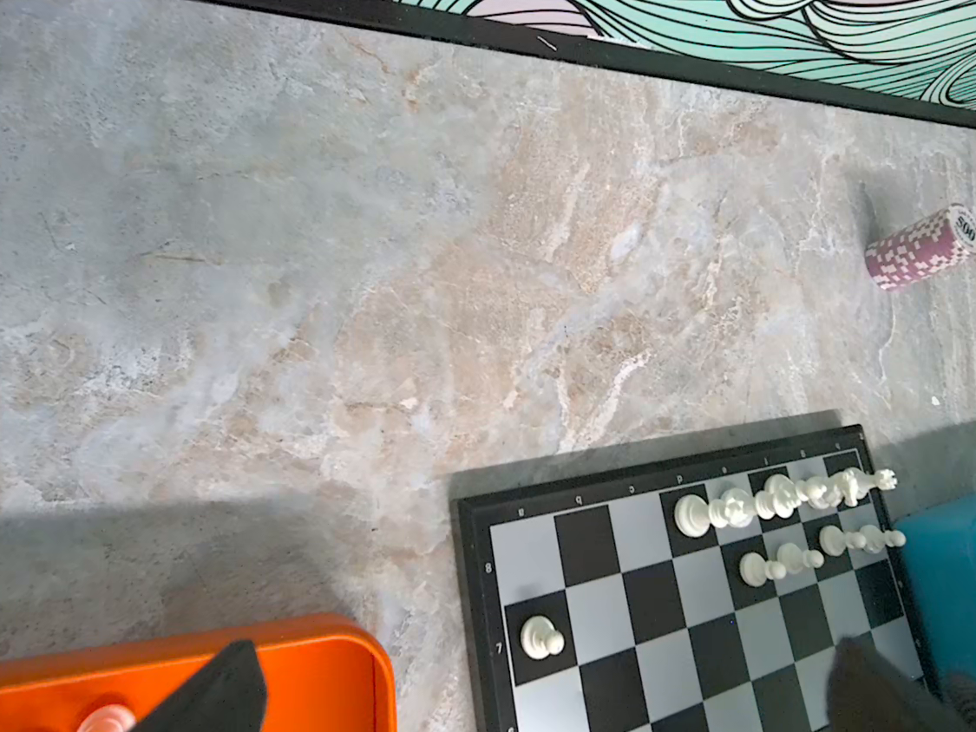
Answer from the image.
<question>To hide the part of the board at (x=664, y=731), which half of the photo should you cover, the left or right?</question>
<answer>Right</answer>
<question>Suppose another picture is butted against this photo's left edge. Is the board at (x=664, y=731) nearer that shared border than the opposite edge?</question>
<answer>No</answer>
